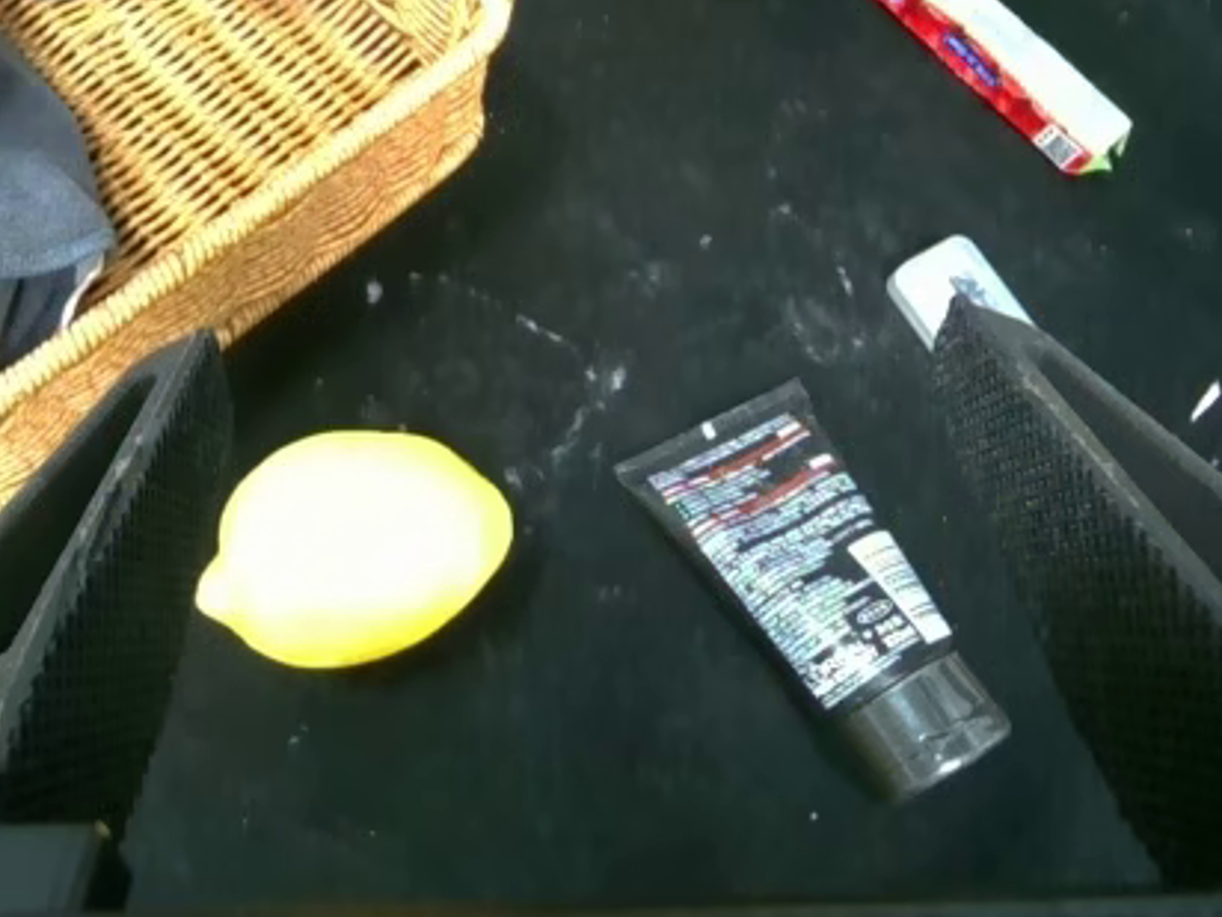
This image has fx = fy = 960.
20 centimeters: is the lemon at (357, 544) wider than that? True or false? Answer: false
